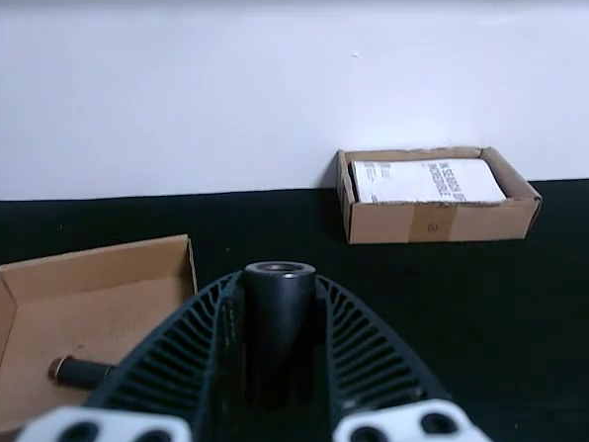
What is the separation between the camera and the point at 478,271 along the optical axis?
42.9 centimetres

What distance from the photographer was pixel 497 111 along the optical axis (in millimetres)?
515

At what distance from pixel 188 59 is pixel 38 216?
244 millimetres

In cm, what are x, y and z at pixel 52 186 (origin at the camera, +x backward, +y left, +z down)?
(-52.4, 27.9, -4.0)

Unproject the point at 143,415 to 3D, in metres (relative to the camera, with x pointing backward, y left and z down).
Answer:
(-0.082, 0.027, 0.035)

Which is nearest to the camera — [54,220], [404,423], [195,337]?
[404,423]

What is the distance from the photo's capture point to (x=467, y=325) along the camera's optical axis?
14.61 inches

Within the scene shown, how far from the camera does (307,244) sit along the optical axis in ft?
1.51

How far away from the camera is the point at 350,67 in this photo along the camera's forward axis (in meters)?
0.47

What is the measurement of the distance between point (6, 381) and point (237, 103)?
0.32 m

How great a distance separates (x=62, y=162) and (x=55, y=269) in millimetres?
168

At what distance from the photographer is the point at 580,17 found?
45.8 centimetres

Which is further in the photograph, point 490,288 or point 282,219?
point 282,219

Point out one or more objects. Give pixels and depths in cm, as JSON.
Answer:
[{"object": "white wall", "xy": [273, 89], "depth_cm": 47.8}, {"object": "held sleeve", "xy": [279, 321], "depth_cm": 12.2}]

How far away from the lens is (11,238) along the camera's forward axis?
473 mm

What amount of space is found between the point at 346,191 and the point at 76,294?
27.1 cm

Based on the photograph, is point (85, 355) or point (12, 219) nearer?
point (85, 355)

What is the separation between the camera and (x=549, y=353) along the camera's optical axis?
0.35 m
